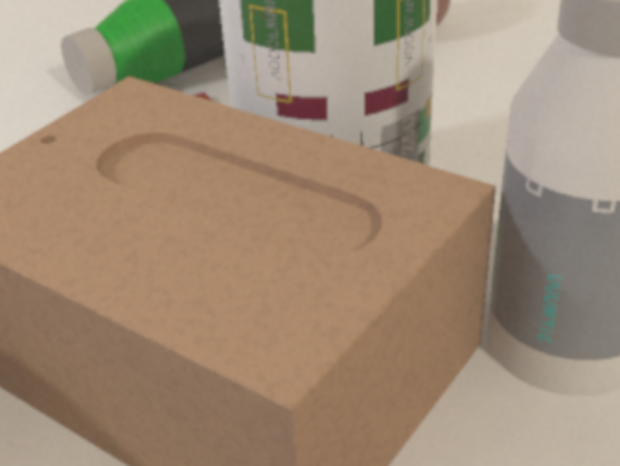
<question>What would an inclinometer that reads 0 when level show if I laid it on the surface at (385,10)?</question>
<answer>90 deg</answer>
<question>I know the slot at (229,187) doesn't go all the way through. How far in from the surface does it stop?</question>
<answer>0.004 m</answer>
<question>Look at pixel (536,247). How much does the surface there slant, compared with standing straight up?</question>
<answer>0 deg</answer>
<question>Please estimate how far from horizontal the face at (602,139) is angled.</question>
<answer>64 deg</answer>
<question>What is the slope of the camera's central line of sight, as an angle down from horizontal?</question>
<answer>36 deg</answer>
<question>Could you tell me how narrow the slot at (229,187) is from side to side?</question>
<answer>0.031 m</answer>
